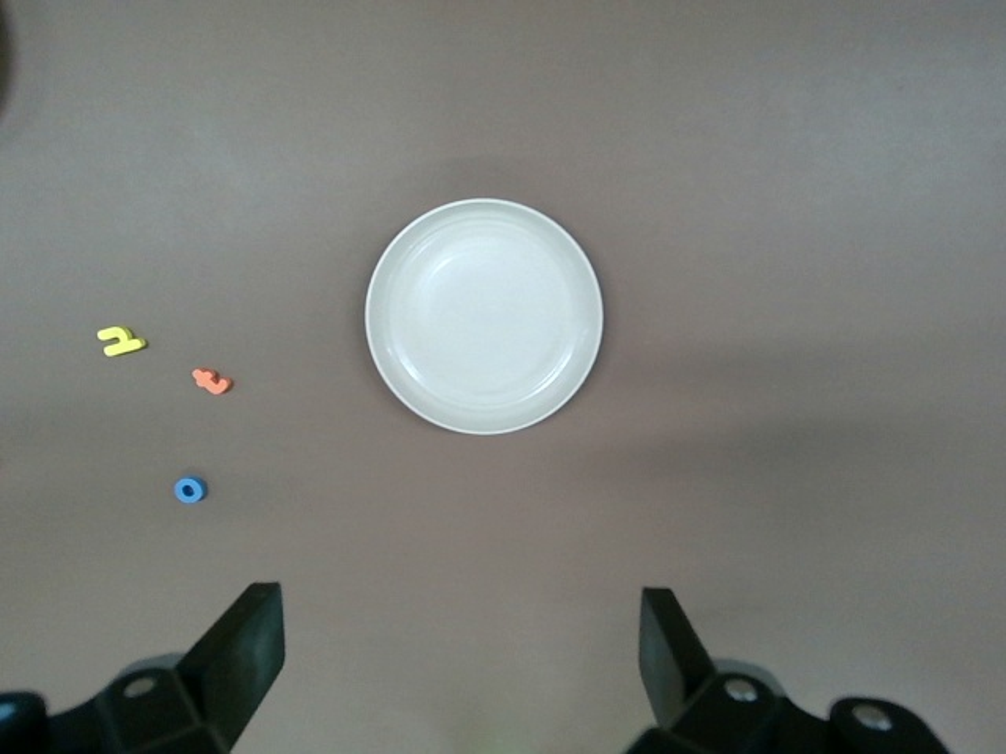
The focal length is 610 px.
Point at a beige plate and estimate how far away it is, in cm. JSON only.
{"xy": [483, 316], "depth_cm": 52.9}
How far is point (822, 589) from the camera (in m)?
0.585
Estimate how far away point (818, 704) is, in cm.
61.2
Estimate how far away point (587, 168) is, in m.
0.507
